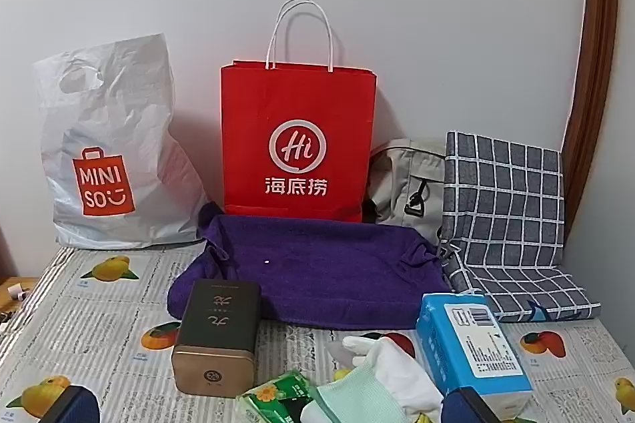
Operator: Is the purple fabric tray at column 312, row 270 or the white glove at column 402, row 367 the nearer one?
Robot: The white glove, by the look of it.
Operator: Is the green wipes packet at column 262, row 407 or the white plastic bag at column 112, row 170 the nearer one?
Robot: The green wipes packet, by the look of it.
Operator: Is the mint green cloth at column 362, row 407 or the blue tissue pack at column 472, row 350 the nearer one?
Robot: The mint green cloth, by the look of it.
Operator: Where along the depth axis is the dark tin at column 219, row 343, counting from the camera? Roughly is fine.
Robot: Maybe 39 centimetres.
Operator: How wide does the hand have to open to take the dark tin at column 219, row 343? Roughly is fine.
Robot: 8 centimetres, roughly.
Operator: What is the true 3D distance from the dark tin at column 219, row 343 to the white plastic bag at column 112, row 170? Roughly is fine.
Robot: Around 30 centimetres, point to point.
